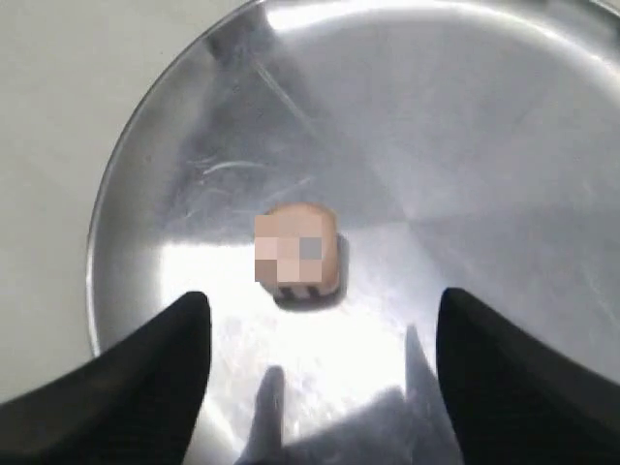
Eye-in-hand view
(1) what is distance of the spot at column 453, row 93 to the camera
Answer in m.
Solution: 0.216 m, roughly.
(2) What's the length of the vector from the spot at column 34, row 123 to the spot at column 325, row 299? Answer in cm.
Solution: I get 16.4 cm.
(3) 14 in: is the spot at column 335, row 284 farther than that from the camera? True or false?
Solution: false
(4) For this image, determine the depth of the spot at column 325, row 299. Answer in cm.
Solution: Approximately 18.2 cm.
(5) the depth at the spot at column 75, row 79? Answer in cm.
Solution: The camera is 23.7 cm from the spot at column 75, row 79.
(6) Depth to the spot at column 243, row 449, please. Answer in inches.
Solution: The depth is 6.3 in.
